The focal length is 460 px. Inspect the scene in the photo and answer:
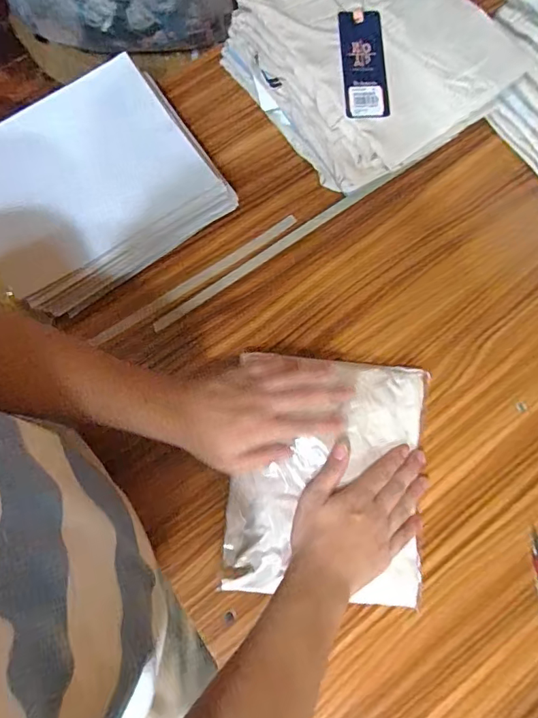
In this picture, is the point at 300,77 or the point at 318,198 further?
the point at 318,198

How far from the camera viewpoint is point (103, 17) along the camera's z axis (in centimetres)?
104.2

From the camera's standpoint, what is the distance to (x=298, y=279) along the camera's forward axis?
57.6 centimetres

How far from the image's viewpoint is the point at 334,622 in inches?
16.19

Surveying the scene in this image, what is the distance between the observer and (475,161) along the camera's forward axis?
621 millimetres

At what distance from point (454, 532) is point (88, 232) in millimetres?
525

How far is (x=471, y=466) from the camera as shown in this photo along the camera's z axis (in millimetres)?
562

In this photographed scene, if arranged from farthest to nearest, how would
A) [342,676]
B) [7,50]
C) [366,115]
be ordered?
[7,50]
[342,676]
[366,115]

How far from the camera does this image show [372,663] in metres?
0.520

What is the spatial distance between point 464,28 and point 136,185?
15.53 inches

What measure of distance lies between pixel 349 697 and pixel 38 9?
4.945ft

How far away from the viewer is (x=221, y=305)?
0.564 meters

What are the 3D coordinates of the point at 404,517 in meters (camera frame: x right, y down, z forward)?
(0.143, 0.166, 0.522)

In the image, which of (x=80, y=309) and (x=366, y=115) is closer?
(x=366, y=115)

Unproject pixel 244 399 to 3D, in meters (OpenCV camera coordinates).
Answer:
(-0.026, 0.039, 0.465)

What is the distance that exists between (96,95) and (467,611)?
28.28 inches

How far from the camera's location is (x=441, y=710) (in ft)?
1.707

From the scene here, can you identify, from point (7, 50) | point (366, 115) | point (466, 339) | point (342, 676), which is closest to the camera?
point (366, 115)

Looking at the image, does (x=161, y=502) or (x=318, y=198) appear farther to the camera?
(x=318, y=198)

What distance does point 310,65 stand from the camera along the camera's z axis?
1.525 feet

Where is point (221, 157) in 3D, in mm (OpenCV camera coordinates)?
(-63, -265, 588)

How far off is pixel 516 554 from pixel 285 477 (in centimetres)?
27.1

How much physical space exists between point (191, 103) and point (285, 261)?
255 mm
